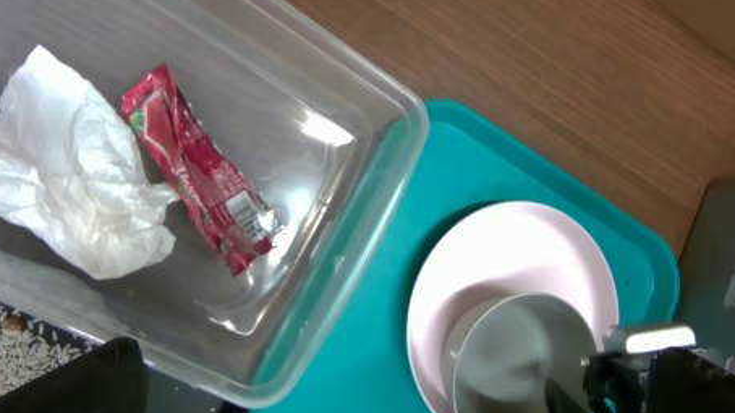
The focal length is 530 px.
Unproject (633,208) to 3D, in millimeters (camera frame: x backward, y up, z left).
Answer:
(-460, -2, -241)

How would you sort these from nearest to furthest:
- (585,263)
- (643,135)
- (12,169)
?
(12,169) < (585,263) < (643,135)

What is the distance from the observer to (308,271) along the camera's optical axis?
0.370 metres

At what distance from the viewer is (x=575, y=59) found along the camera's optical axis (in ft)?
1.462

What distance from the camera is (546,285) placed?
16.71 inches

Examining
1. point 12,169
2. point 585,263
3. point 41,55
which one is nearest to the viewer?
point 12,169

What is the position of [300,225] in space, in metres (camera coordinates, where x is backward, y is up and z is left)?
(-0.373, -0.013, 0.046)

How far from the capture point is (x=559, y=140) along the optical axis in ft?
1.440

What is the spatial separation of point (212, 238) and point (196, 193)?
0.096 feet

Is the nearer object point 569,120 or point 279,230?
point 279,230

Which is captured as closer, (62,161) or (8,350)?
(62,161)

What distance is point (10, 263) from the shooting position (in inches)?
12.40

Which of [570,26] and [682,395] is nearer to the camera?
[682,395]

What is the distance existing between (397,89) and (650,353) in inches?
7.54

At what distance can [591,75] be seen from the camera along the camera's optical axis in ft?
1.475

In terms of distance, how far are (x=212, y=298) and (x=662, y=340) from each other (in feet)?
0.885

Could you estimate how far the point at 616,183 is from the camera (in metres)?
0.454

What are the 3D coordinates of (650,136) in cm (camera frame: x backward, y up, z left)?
(-46.7, 6.4, -26.2)

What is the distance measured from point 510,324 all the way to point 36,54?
1.211 feet

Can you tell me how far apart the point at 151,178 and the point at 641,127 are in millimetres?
412

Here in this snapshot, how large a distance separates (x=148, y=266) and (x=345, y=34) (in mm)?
211

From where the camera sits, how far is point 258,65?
36.4 centimetres

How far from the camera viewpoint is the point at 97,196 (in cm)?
30.5
